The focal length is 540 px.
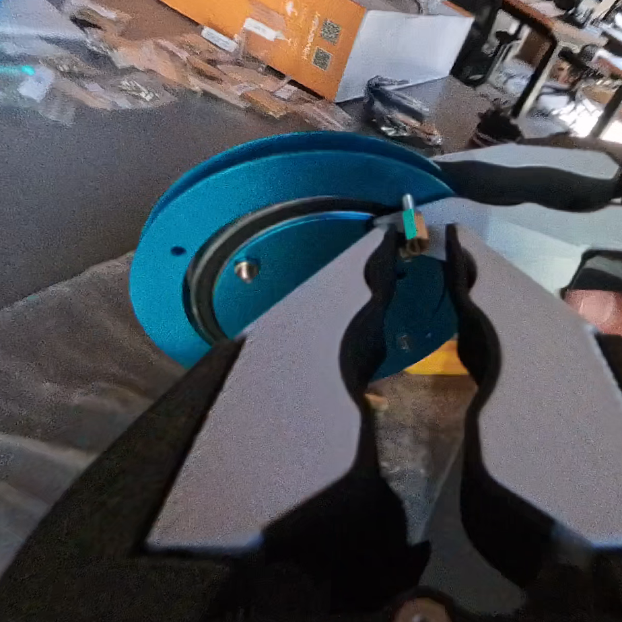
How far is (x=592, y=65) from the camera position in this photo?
3.762m

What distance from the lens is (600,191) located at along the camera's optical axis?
18.2 centimetres

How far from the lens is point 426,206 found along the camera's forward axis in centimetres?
16.1

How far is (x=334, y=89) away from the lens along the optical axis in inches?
19.12

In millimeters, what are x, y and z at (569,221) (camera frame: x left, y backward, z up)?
(-82, -158, 29)

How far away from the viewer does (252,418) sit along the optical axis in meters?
0.083

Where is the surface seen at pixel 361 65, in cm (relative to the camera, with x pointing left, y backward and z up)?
(-4.9, -49.5, 23.0)

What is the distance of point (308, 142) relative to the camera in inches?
6.14

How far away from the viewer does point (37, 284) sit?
0.246m

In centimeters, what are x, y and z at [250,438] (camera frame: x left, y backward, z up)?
(0.7, -8.0, -1.7)

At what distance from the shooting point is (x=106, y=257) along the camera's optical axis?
0.268 metres

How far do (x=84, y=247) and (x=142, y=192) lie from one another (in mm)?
57

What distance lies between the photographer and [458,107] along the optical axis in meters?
0.643

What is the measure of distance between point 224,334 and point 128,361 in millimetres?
52
